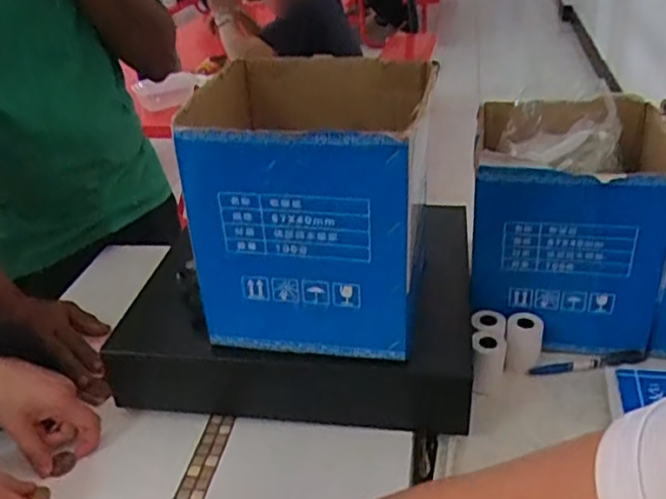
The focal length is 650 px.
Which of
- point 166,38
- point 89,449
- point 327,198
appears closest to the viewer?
point 327,198

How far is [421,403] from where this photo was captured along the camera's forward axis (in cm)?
61.6

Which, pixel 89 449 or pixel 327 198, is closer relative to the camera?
pixel 327 198

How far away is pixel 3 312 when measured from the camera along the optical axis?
2.694ft

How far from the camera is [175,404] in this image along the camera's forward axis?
2.184 feet

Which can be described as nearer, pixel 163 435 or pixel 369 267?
pixel 369 267

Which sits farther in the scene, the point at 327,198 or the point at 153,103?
the point at 153,103

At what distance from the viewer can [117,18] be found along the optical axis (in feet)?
3.058

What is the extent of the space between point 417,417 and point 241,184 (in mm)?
282

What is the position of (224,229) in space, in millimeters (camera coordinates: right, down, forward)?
(-94, -17, 564)

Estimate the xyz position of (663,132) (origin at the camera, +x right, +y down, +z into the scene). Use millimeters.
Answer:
(340, -120, 665)

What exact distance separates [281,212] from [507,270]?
27.9cm

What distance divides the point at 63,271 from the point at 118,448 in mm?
370

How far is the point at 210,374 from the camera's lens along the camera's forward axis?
2.082 ft

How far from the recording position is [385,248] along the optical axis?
0.540 meters

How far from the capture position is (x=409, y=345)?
594 mm

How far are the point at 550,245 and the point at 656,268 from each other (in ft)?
0.347

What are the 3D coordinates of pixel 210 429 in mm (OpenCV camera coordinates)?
(-125, 184, 664)

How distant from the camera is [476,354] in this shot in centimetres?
67.5

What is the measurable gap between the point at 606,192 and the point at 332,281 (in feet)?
0.881

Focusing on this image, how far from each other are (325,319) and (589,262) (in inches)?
11.08

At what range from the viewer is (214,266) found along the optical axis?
58.7 cm

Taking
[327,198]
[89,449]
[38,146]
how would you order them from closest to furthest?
1. [327,198]
2. [89,449]
3. [38,146]
